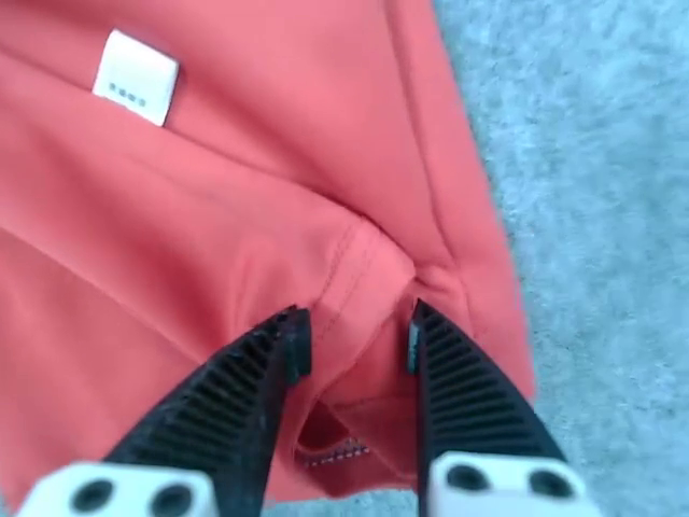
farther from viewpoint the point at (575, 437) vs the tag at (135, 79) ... the point at (575, 437)
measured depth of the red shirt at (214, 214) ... 5.2 inches
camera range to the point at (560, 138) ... 4.9 inches
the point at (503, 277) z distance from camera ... 5.2 inches
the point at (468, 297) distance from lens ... 5.3 inches
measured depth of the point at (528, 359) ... 5.4 inches
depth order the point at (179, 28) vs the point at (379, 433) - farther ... the point at (379, 433)
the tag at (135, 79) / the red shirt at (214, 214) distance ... 1.5 inches
